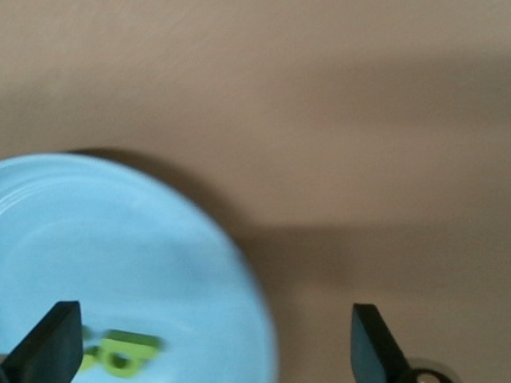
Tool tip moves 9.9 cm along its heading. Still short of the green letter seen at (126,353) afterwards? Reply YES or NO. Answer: NO.
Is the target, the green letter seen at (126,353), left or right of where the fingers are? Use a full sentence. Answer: In the photo, the green letter seen at (126,353) is found to the left of the gripper.
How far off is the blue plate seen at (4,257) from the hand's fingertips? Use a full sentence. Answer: The blue plate seen at (4,257) sits 5.9 in from the gripper's fingertips.
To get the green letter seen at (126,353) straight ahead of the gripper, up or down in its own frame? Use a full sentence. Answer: To aim directly at the green letter seen at (126,353), the end effector must shift, in its own frame, down.
